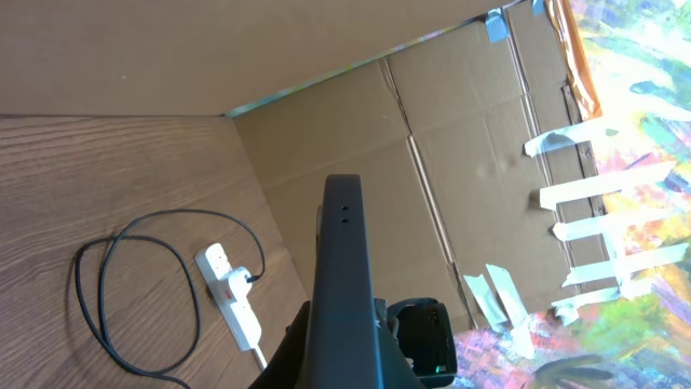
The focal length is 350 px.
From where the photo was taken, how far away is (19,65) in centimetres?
31.2

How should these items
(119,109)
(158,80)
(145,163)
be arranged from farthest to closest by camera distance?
1. (145,163)
2. (119,109)
3. (158,80)

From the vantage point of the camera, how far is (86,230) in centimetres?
43.6

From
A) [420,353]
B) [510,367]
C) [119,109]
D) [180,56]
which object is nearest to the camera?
[420,353]

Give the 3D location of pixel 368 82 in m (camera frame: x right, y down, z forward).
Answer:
(0.057, -0.289, 0.902)

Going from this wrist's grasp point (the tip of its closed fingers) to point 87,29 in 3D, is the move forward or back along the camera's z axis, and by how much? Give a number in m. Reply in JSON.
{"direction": "forward", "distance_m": 0.205}

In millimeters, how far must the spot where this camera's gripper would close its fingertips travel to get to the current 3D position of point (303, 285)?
1003

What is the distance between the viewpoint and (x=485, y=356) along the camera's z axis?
3.439 feet

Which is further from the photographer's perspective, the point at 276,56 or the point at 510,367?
the point at 510,367

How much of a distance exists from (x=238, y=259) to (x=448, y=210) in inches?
22.02

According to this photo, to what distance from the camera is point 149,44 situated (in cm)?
36.8

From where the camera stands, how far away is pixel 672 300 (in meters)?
0.952

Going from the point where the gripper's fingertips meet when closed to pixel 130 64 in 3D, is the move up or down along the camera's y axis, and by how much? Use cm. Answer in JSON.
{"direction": "up", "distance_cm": 18.2}

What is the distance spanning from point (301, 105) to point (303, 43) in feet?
1.251

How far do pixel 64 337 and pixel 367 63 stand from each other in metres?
0.797

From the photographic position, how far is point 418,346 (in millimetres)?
263

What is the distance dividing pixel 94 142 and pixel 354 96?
1.953 feet

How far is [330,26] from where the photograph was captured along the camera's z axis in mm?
525

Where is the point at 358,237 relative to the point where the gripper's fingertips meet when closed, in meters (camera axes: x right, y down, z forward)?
(0.004, -0.022, 0.001)

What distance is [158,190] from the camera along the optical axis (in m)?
0.585

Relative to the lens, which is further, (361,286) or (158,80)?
(158,80)

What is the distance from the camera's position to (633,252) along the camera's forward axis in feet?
3.056

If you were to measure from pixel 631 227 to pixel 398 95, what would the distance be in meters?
0.705

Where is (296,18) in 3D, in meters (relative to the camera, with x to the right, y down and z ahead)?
(-0.064, -0.226, 0.448)

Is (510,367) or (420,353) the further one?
(510,367)

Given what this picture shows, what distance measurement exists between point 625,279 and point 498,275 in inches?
13.34

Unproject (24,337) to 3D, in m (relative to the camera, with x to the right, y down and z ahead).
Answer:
(-0.310, 0.137, 0.335)
